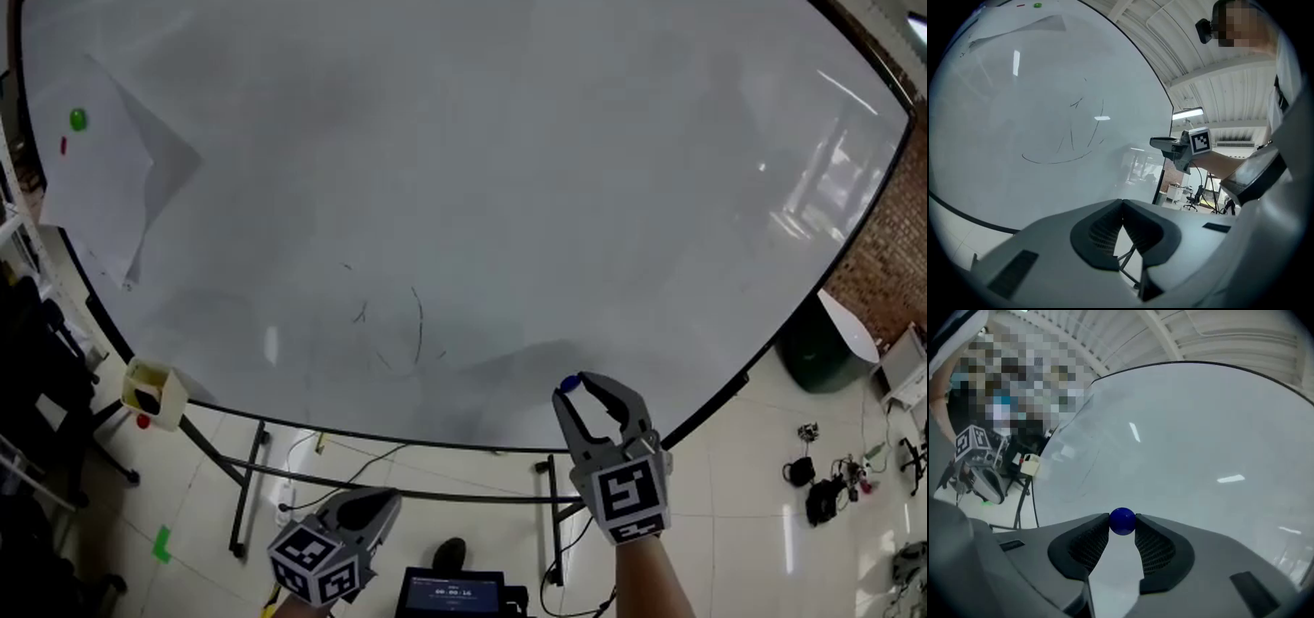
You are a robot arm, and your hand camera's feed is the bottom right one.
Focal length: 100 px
- nearest pick (the small blue ball magnet at (1123, 521), the surface at (1161, 511)): The small blue ball magnet at (1123, 521)
- the surface at (1161, 511) / the small blue ball magnet at (1123, 521) distance: 8.9 centimeters
- Euclidean distance the surface at (1173, 385) to the surface at (1160, 505): 34.1 centimeters
- the surface at (1160, 505) range from camera: 16.0 centimeters
- camera-to-surface at (1101, 433) distance: 32.4 centimeters
- the surface at (1153, 431) depth value: 22.1 centimeters
